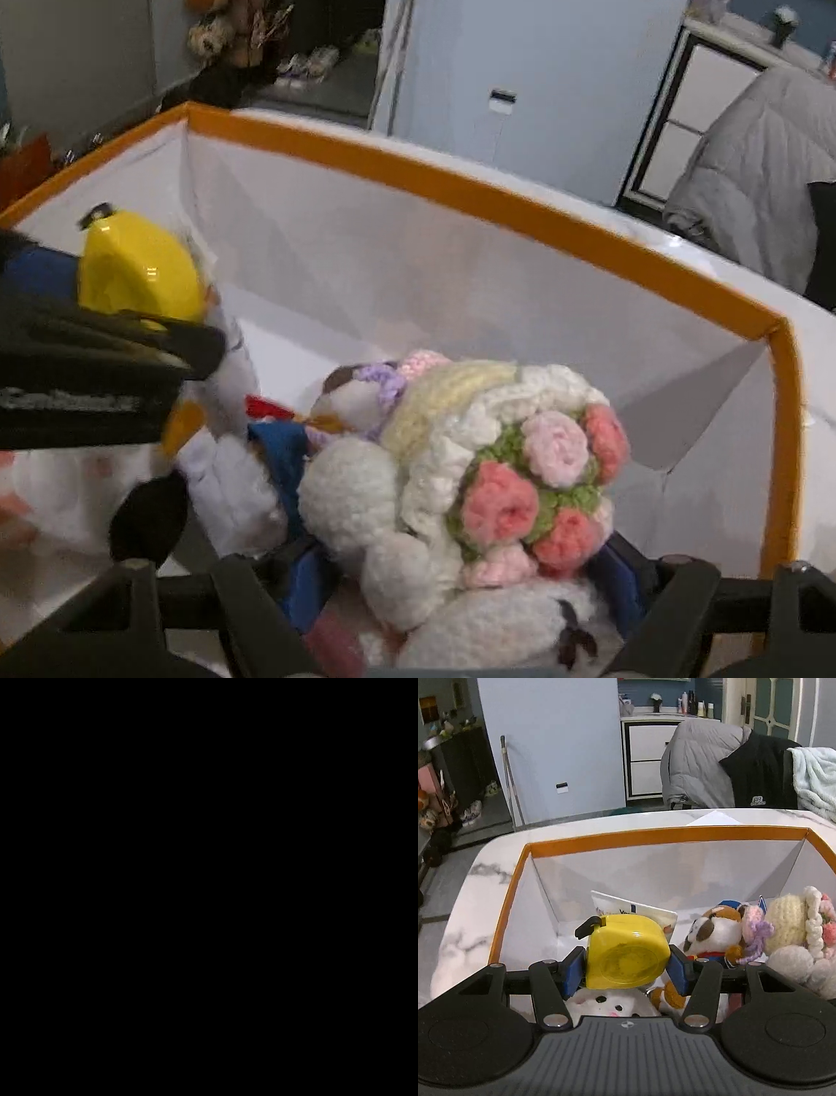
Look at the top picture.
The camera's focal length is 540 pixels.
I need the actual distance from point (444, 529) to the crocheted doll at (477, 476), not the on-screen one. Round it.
roughly 1 cm
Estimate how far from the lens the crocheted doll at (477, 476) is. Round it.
roughly 10 cm
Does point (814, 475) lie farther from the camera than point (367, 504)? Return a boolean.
true
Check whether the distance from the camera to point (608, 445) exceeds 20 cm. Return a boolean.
false
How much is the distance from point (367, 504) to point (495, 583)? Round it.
roughly 3 cm
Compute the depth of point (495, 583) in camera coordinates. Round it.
roughly 9 cm
